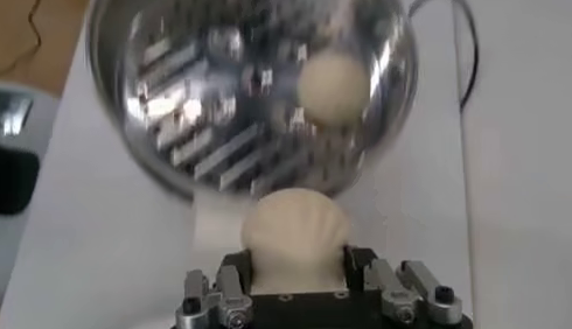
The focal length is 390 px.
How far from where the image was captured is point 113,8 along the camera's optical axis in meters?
0.354

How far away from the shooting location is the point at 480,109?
0.631m

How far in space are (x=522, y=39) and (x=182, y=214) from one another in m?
0.662

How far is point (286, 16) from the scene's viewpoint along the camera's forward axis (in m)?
0.442

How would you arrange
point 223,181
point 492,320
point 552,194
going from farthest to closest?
point 552,194
point 492,320
point 223,181

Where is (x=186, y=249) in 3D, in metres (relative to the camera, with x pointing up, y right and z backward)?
(-0.109, -0.129, -0.491)

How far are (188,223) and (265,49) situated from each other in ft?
0.794

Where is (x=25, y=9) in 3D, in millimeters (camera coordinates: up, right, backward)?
(538, -909, -1320)

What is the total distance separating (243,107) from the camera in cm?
39.9

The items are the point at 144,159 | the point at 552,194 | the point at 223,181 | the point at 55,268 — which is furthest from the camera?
the point at 552,194

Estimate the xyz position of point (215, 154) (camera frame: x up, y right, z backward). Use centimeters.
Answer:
(1.0, -7.0, -38.0)

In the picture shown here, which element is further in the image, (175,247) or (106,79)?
(175,247)

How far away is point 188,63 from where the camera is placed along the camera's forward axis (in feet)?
1.329

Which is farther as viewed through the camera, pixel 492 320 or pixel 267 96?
pixel 492 320

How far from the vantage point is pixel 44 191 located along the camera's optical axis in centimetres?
47.7

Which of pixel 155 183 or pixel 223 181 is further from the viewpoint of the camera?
pixel 155 183

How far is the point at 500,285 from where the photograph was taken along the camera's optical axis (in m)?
0.549

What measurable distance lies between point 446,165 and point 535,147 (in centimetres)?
16.5

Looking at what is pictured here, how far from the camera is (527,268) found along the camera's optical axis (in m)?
0.564

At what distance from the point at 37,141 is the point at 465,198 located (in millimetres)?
1017

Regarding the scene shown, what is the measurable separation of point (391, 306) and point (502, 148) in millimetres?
570

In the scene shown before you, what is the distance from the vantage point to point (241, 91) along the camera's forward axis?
40.4 centimetres

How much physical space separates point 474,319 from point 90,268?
51.1cm
